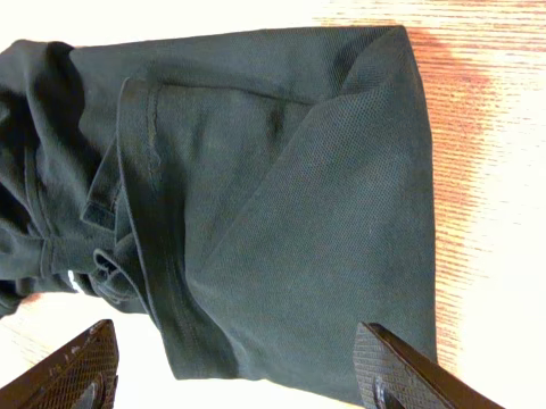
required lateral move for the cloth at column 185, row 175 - Left
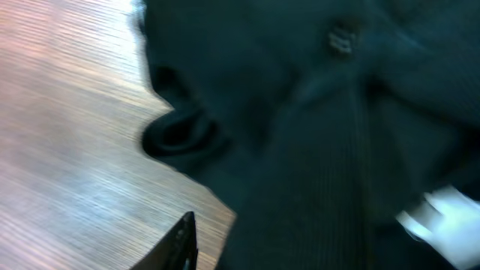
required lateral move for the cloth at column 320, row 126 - Right
